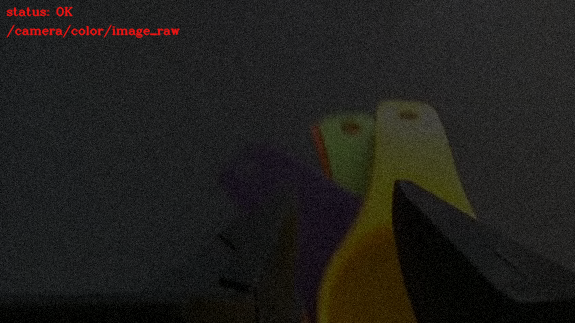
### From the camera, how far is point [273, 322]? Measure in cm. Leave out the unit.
7.7

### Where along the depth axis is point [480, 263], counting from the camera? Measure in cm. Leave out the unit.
6.7

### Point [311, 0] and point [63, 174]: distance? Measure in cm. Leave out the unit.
18.9

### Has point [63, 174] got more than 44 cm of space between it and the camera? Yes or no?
No.

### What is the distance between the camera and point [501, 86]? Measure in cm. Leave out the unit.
27.4

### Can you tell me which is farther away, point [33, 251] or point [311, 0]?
point [311, 0]

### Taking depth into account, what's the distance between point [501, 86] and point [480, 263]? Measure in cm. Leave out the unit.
24.1

